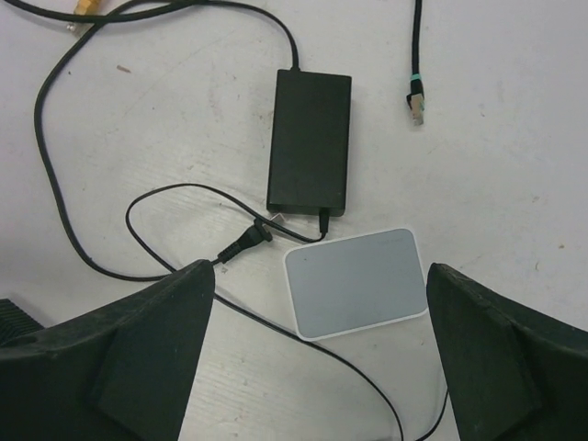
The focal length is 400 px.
Q1. Estimate depth: the spot at (440, 19). Answer in a sentence.
A1. It's about 347 mm away.

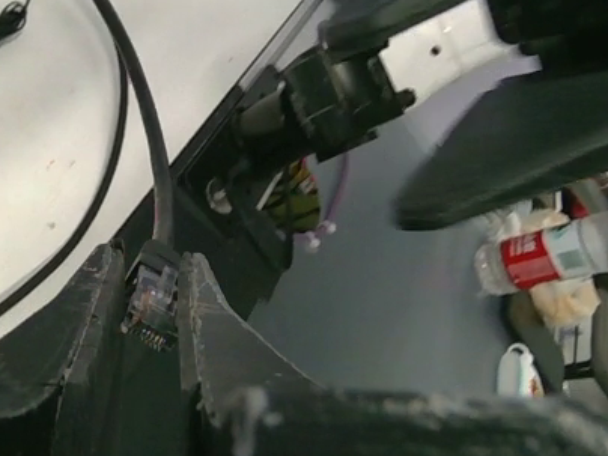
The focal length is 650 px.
Q2. Estimate depth: the spot at (544, 367). Answer in a sentence.
A2. It's about 888 mm away.

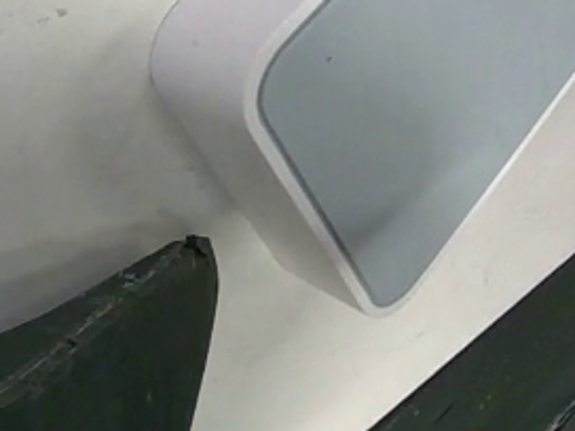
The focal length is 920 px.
Q3. Estimate depth: the spot at (199, 229). Answer in a sentence.
A3. It's about 164 mm away.

